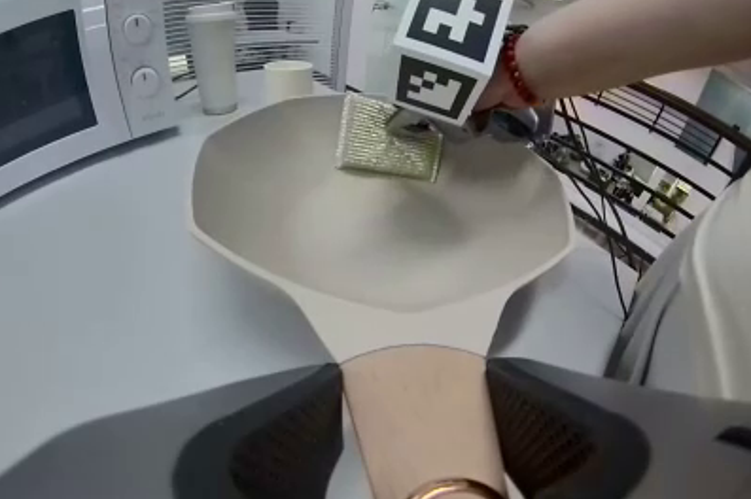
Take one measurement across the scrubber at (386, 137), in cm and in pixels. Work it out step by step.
Real span ≈ 12.6 cm
Opposite edges: (341, 130), (442, 146)
Span in the image = √((442 - 341)² + (146 - 130)²) = 102 px
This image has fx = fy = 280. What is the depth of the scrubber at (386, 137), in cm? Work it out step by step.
Distance from the camera = focal length · real span / span in the image = 280 · 12.6 / 102 = 34.6 cm
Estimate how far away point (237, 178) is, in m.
0.24
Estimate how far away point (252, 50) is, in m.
1.14
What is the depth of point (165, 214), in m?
0.25
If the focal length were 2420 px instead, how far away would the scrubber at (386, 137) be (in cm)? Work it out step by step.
Distance from the camera = focal length · real span / span in the image = 2420 · 12.6 / 102 = 298.9 cm
